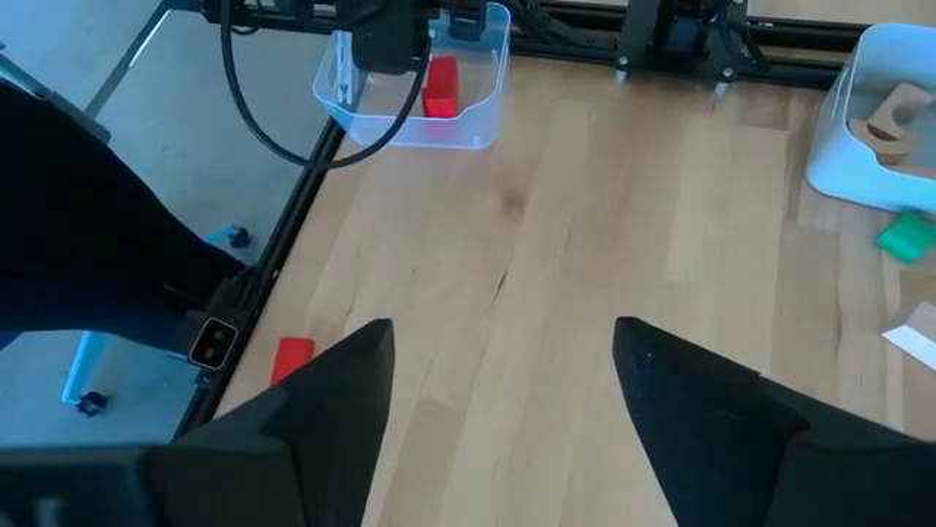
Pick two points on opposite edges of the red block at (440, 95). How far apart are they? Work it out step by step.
Actual size ≈ 6.7 cm
Opposite edges: (440, 57), (440, 117)
Apparent size = 117 - 57 = 60 px
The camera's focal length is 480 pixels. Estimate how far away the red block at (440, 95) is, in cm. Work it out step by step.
Depth = focal length × actual size / apparent size = 480 × 6.7 / 60 = 53.6 cm
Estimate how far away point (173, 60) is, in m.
1.77
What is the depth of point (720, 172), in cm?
47.2
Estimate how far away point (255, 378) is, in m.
0.47
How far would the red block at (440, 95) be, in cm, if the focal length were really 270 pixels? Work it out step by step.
Depth = focal length × actual size / apparent size = 270 × 6.7 / 60 = 30.1 cm
